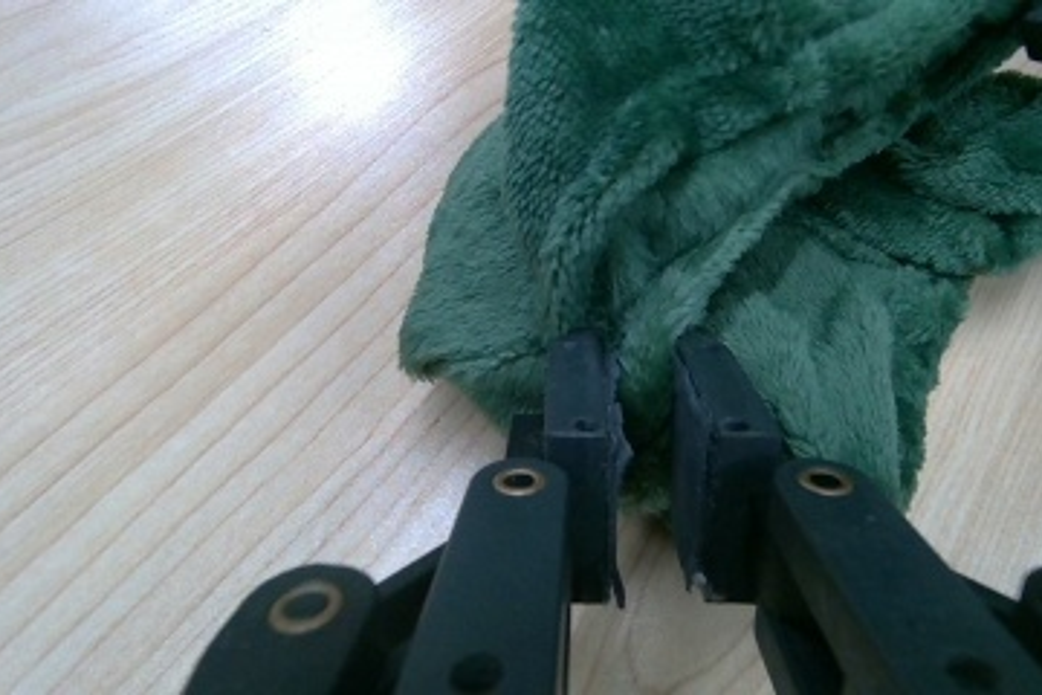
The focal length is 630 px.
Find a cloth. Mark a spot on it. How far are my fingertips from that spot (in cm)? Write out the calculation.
Where the fingertips would meet: pixel (621, 389), depth ≈ 11.4 cm
Cloth: pixel (756, 169), depth ≈ 10.8 cm
Ahead = object depth − fingertip depth = 10.8 − 11.4 = -0.6 cm
Right of the fingertips ≈ 2.3 cm
Down from the fingertips ≈ -3.8 cm
Straight-line distance = √(ahead² + right² + down²) = √((-0.6)² + 2.3² + (-3.8)²) = 4.5 cm
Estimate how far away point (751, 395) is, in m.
0.08
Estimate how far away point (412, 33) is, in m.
0.21
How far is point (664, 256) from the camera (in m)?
0.11
